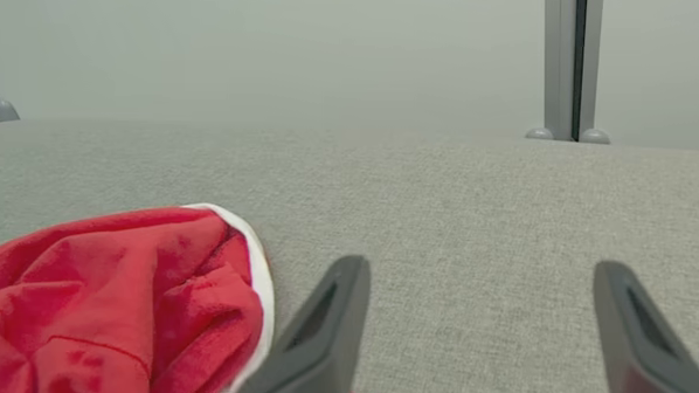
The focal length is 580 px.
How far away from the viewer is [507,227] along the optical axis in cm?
31.9

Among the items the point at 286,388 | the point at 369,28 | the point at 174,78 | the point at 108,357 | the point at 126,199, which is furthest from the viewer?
the point at 174,78

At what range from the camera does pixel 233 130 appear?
1.772 ft

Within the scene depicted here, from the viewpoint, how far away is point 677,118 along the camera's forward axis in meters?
0.63

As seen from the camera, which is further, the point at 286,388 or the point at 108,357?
the point at 108,357

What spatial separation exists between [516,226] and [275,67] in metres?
0.60

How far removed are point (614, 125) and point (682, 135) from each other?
83mm

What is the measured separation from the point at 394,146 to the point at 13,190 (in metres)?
0.28

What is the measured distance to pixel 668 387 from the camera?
0.226ft

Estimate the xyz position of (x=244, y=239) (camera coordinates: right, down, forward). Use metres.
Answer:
(-0.052, 0.023, 0.317)

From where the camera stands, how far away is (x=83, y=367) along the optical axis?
218mm

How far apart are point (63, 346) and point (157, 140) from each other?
0.33m

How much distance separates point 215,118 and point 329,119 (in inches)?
7.95

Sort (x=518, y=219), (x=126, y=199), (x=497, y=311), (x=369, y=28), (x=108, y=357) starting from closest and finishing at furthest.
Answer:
1. (x=108, y=357)
2. (x=497, y=311)
3. (x=518, y=219)
4. (x=126, y=199)
5. (x=369, y=28)

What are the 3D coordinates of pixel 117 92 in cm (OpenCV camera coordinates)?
(-35.6, -16.1, 102.7)

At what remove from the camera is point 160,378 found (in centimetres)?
24.6

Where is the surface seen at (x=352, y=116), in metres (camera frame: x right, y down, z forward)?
(0.007, -0.111, 0.831)

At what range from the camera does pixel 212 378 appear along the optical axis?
244 millimetres

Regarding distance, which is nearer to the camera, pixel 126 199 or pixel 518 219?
pixel 518 219

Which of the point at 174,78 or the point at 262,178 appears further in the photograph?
the point at 174,78

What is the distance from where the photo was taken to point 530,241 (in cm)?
30.2

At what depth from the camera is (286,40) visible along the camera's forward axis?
0.82 metres

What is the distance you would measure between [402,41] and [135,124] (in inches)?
12.85
